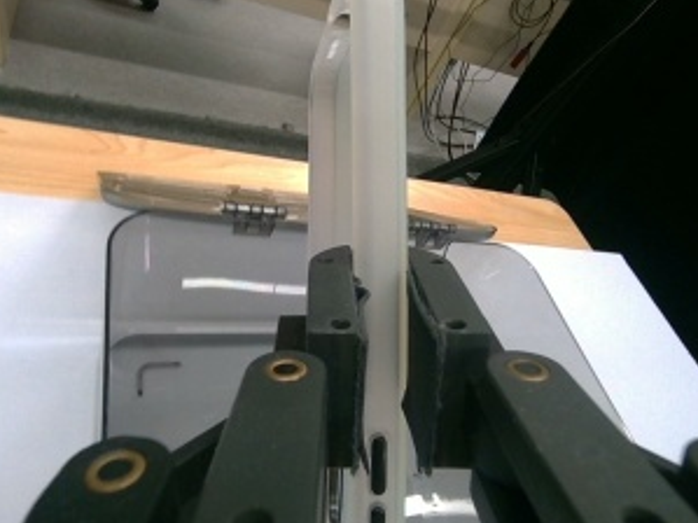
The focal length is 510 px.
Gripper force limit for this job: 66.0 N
From the camera, how far is point (12, 239)?
=> 28.1 cm
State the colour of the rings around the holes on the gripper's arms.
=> The rings are a brassy gold colour.
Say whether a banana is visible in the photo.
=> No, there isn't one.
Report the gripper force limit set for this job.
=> 66.0 N
Please tell me the depth of point (148, 295) as seen from the camera.
=> 29.6 cm
Point (5, 503) and the spot at pixel (180, 321): which of them is farther from the lens?
=> the spot at pixel (180, 321)
Distance from camera: which is greater, point (194, 330) or point (255, 10)?
=> point (255, 10)
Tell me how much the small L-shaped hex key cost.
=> I can't tell the price of the hex key from the photo.
